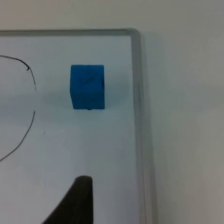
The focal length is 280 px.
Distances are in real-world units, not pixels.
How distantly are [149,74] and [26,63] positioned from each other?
20.8 cm

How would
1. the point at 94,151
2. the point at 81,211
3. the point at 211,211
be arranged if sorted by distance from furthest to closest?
the point at 94,151, the point at 211,211, the point at 81,211

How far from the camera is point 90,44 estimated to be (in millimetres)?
506

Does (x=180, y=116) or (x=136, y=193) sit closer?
(x=136, y=193)

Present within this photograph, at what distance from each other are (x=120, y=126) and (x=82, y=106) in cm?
6.6

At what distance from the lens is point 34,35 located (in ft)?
1.700

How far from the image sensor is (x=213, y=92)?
17.90 inches

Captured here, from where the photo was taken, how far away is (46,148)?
408mm

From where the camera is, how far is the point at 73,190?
0.336 feet

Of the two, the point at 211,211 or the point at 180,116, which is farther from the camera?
the point at 180,116

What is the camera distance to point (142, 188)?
1.242ft

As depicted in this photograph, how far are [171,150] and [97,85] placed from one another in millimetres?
141

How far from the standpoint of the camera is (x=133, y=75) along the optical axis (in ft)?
1.545

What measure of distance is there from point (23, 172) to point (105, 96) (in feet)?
0.551

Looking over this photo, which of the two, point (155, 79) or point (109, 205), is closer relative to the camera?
point (109, 205)

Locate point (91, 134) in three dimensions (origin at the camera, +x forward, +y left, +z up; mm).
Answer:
(418, 30, -33)

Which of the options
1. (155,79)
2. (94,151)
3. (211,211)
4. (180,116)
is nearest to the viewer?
(211,211)

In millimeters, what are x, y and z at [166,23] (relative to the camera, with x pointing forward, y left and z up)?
(531, -99, 161)

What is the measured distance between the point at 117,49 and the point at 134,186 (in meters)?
0.242

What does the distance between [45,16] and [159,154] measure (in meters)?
0.342

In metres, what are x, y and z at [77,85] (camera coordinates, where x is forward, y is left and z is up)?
(0.399, 0.049, 0.036)

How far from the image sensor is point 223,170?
0.392 metres

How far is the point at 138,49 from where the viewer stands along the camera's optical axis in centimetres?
49.8
